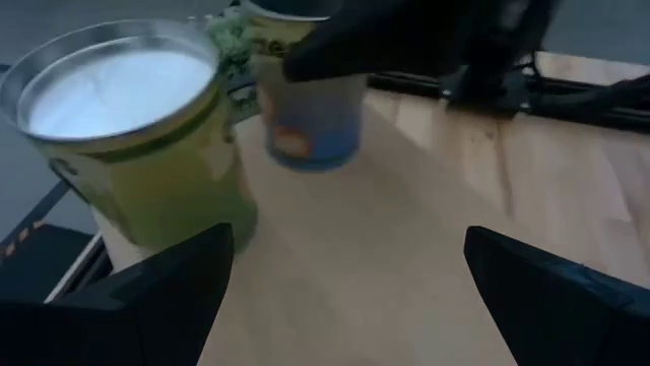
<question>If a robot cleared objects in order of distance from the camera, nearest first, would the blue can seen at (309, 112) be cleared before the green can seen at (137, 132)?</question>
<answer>No.</answer>
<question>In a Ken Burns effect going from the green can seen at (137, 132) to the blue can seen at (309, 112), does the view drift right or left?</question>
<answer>Right.</answer>
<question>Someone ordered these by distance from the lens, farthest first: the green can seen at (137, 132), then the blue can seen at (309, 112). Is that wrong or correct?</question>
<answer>Wrong.</answer>
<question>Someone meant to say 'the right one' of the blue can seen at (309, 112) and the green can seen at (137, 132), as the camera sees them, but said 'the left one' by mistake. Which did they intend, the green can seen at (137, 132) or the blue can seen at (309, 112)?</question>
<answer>The blue can.</answer>
